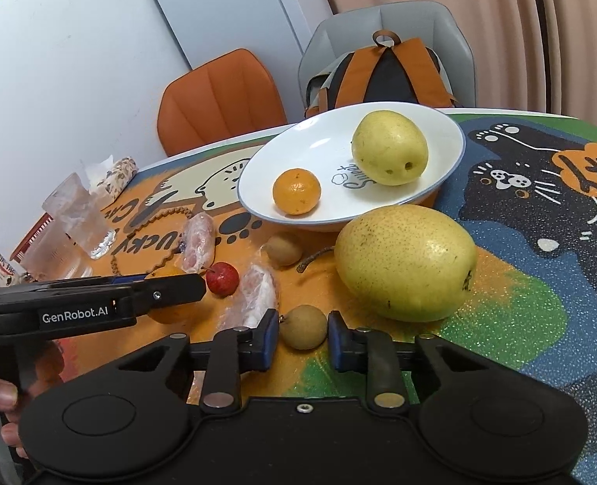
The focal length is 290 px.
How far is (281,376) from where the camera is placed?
161 millimetres

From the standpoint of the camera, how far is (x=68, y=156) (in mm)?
668

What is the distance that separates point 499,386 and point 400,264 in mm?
78

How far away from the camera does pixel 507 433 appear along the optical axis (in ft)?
0.119

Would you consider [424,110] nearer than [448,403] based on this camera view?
No

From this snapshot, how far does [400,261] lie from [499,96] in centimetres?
150.2

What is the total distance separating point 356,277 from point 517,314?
102 mm

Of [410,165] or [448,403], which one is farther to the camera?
[410,165]

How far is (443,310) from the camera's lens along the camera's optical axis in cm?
12.5

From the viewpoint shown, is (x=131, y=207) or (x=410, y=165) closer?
(x=410, y=165)

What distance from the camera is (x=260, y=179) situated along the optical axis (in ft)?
0.921

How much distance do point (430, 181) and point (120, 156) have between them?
100.8cm

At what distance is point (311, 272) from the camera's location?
0.699 ft

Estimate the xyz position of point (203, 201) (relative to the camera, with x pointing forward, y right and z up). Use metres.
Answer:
(0.366, -0.125, 0.054)

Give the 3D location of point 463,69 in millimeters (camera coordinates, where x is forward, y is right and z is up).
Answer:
(480, 361, 382)

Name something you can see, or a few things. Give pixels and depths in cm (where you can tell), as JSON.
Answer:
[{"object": "longan", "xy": [302, 326], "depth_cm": 14.5}, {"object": "white plate", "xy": [280, 164]}]

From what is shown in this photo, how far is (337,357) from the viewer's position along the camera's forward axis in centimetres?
9.8

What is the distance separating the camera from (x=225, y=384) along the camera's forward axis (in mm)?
64
